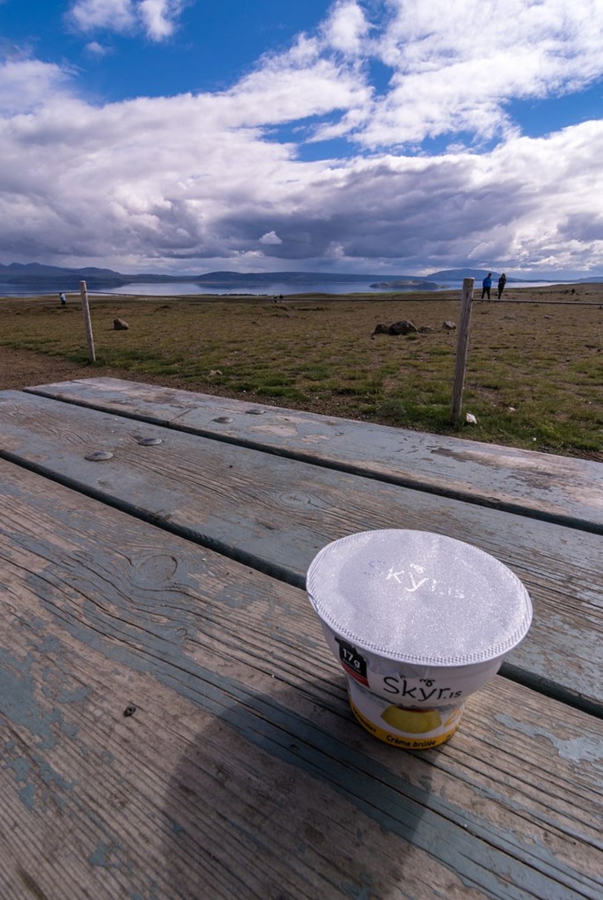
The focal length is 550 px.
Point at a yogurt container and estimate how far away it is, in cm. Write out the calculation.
Pixel: (416, 626)
Endpoints: (374, 531), (455, 727)
Size in the image = √((455 − 374)² + (727 − 531)²) = 212 px
True size ≈ 9.0 cm
Distance = focal length × true size / size in the image = 550 × 9.0 / 212 = 23.3 cm
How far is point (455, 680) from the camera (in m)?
0.213
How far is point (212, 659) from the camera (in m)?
0.301
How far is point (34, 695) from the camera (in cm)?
28.0
